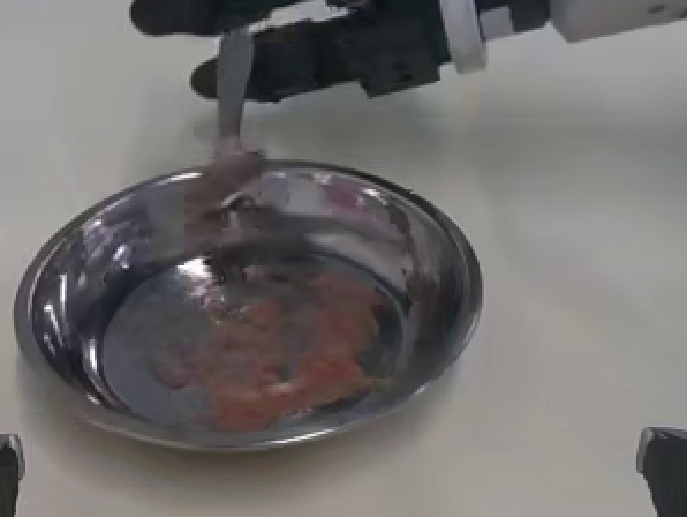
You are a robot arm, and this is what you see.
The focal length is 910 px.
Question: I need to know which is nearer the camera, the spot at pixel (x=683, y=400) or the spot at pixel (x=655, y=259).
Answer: spot at pixel (x=683, y=400)

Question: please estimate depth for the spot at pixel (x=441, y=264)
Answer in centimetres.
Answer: 28.9

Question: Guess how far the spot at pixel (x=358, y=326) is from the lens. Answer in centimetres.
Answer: 29.0

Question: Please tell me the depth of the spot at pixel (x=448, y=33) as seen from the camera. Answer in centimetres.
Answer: 30.7

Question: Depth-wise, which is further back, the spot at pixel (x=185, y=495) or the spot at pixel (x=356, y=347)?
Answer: spot at pixel (x=356, y=347)

